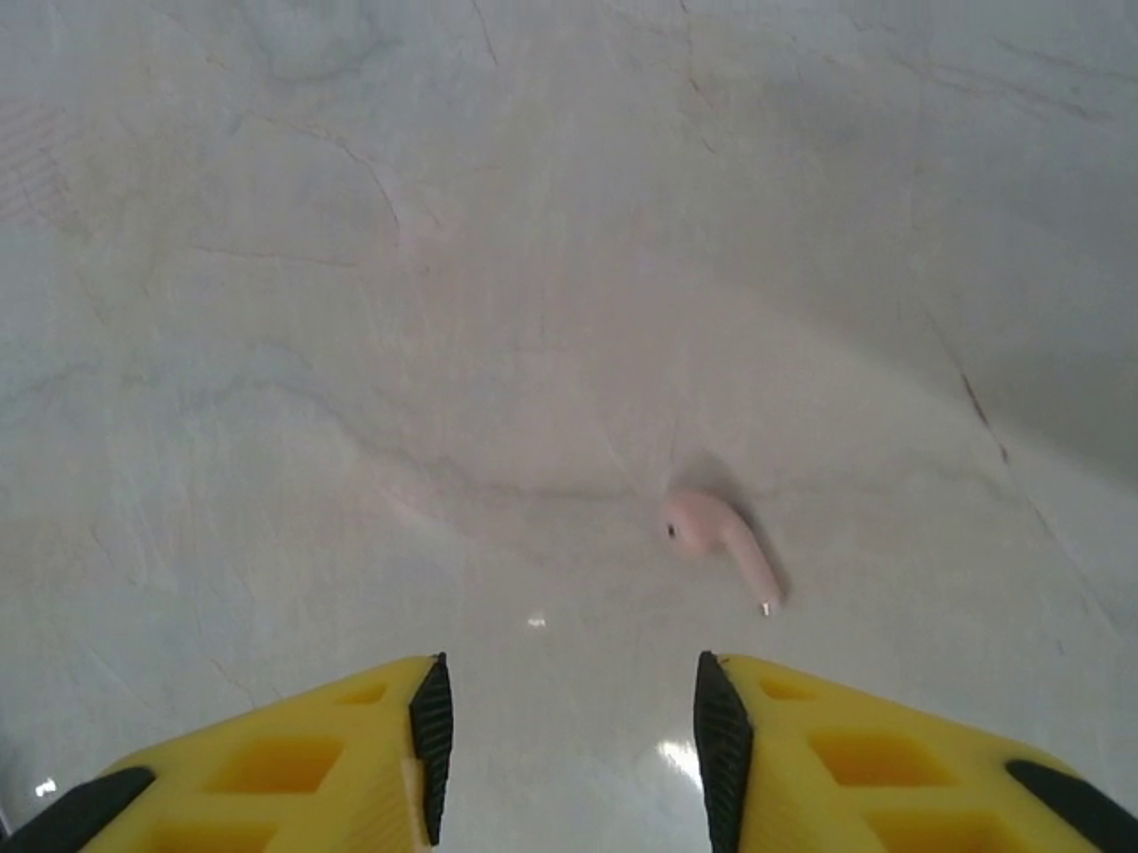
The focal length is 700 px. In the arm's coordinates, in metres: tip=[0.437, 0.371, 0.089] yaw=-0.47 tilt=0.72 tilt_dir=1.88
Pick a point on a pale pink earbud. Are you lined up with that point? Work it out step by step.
Pale pink earbud: at (705, 519)
Where the gripper would land if it went straight down: (744, 591)
Offset right in the image ≈ -0.009 m
Offset up in the image ≈ 0.016 m
Image right, in the arm's axes = (cos(yaw), sin(yaw)) = (cos(-0.47), sin(-0.47)) = (0.892, -0.453)
Image up, in the arm's axes = (-sin(yaw), cos(yaw)) = (0.453, 0.892)
Move = offset right * image right + offset up * image up = -0.009 * (0.892, -0.453) + 0.016 * (0.453, 0.892) = (-0.001, 0.018) m
Target = tip + move = (0.437, 0.371) + (-0.001, 0.018) = (0.436, 0.389) m
Length of the move = sqrt((-0.001)^2 + 0.018^2) = 0.018 m
Lined up (within 0.02 m)? 0.018 < 0.02, so yes
